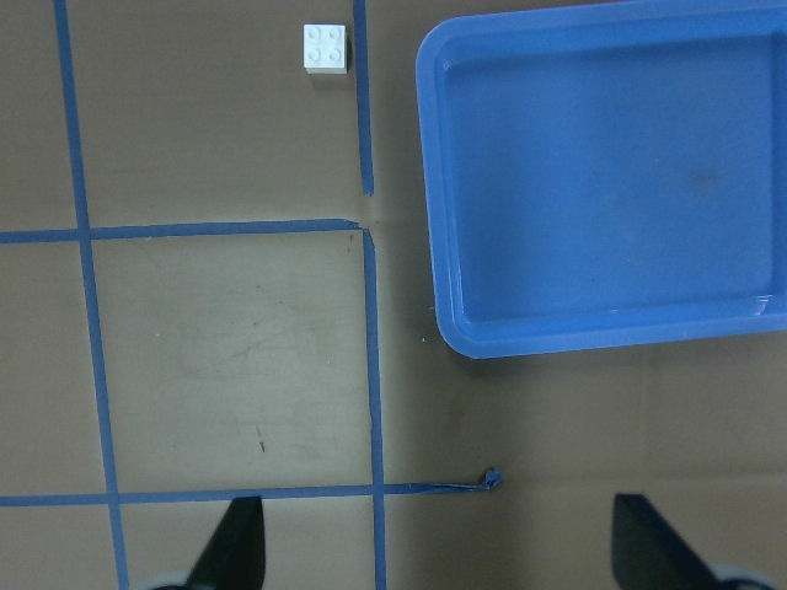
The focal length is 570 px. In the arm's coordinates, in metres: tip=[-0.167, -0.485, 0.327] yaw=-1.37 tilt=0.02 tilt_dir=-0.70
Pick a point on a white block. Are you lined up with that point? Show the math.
White block: at (324, 39)
Going straight down, the gripper lands at: (408, 324)
Offset right in the image ≈ -0.063 m
Offset up in the image ≈ 0.229 m
Image right, in the arm's axes = (cos(yaw), sin(yaw)) = (cos(-1.37), sin(-1.37)) = (0.199, -0.980)
Image up, in the arm's axes = (-sin(yaw), cos(yaw)) = (0.980, 0.199)
Move = offset right · image right + offset up · image up = -0.063 · (0.199, -0.980) + 0.229 · (0.980, 0.199) = (0.212, 0.107) m
New position = tip + move = (-0.167, -0.485) + (0.212, 0.107) = (0.045, -0.378) m
Distance to move = √(0.212² + 0.107²) = 0.237 m
Lined up (within 0.02 m)? 0.237 ≥ 0.02, so no
